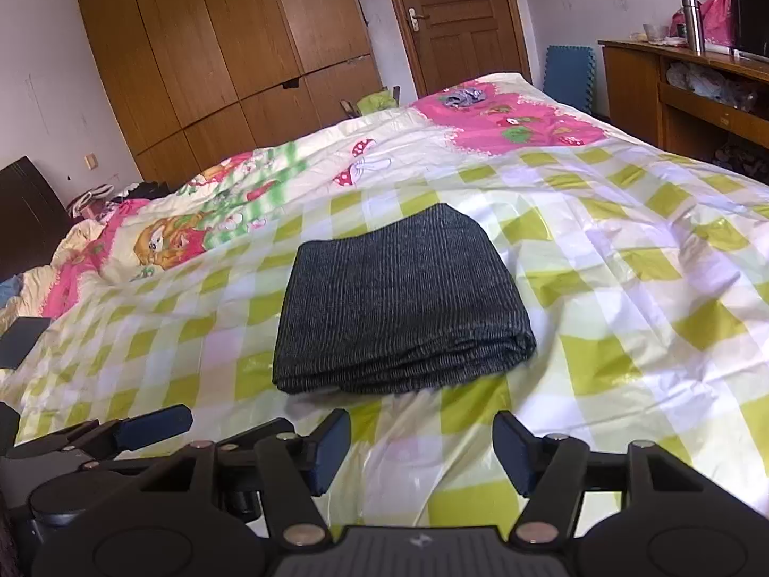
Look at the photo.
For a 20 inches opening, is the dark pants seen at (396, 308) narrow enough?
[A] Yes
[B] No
A
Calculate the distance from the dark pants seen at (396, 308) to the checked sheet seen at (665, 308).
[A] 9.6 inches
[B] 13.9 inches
A
